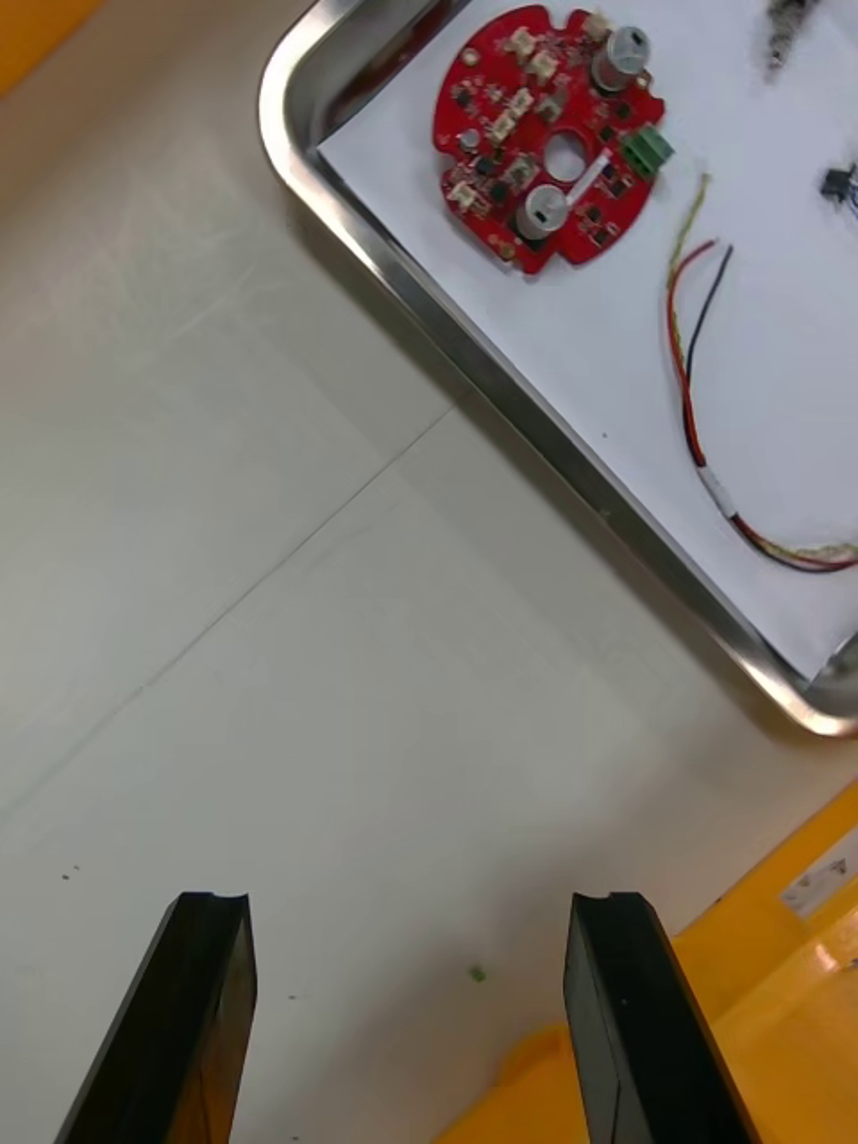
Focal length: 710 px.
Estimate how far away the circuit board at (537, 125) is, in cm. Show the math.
Physical size ≈ 9.1 cm
Edges: (467, 45), (628, 229)
Apparent size = √((628 - 467)² + (229 - 45)²) = 244 px
Depth = focal length · physical size / apparent size = 710 · 9.1 / 244 = 26.5 cm
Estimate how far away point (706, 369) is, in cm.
29.0
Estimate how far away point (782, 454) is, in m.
0.295
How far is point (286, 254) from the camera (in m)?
0.278
